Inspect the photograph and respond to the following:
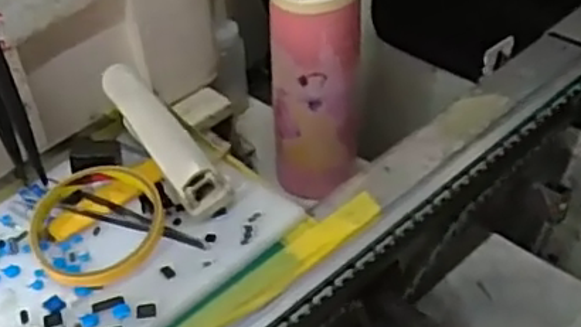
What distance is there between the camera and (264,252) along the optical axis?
47.6 cm

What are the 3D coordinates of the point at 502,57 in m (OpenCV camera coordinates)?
(0.155, -0.078, 0.621)

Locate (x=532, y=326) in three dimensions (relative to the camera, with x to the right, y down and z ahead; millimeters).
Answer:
(167, 114, 572)

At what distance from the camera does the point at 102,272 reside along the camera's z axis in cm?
46.2

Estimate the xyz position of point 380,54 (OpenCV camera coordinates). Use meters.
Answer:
(0.082, -0.101, 0.762)

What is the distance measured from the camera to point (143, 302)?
0.438 metres

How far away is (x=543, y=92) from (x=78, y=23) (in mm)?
336

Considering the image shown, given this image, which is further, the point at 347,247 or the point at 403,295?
the point at 403,295

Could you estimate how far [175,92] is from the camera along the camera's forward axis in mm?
655

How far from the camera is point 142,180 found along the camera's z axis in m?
0.489

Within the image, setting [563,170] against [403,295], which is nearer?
[403,295]

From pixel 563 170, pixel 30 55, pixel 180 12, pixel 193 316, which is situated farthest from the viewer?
pixel 563 170

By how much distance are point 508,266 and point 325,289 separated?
19.6 cm

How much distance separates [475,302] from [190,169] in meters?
0.243

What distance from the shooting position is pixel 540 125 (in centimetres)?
58.6

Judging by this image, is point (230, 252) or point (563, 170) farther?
point (563, 170)

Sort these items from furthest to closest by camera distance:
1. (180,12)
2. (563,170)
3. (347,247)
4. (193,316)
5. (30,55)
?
(563,170) > (180,12) > (30,55) > (347,247) > (193,316)

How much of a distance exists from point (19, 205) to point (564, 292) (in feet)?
1.275

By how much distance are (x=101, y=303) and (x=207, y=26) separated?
29.0 cm

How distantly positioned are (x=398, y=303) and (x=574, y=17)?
0.264 meters

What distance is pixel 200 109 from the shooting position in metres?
0.674

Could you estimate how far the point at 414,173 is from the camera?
0.528 m

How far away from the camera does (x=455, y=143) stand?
548 mm
